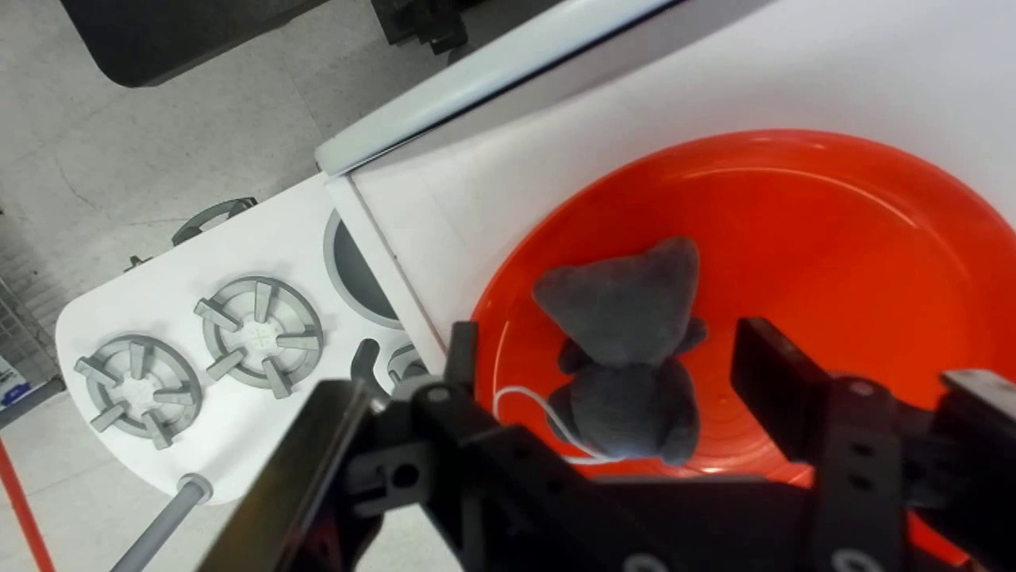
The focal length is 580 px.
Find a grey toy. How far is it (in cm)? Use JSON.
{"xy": [615, 300], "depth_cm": 16.1}
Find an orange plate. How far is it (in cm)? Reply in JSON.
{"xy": [859, 251], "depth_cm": 17.6}
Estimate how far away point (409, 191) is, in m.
0.194
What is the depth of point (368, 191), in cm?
19.5
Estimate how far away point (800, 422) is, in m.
0.134
